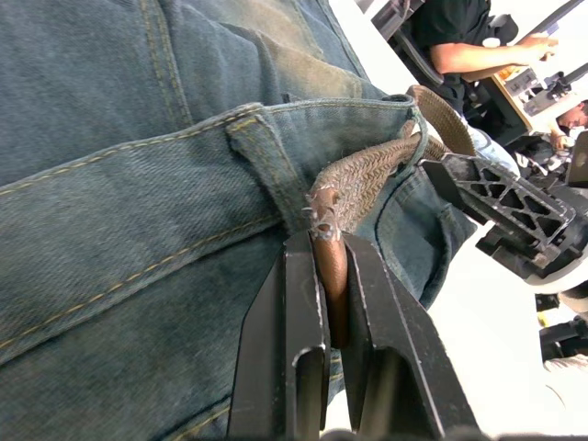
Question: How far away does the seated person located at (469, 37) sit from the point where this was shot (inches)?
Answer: 48.3 in

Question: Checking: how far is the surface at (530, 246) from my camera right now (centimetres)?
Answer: 20.2 cm

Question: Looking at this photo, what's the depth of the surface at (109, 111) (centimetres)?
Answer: 14.0 cm

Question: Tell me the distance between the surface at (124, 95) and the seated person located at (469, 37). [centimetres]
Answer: 138.9 cm

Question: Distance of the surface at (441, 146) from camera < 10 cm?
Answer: No

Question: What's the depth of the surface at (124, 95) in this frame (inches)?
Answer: 5.8 in

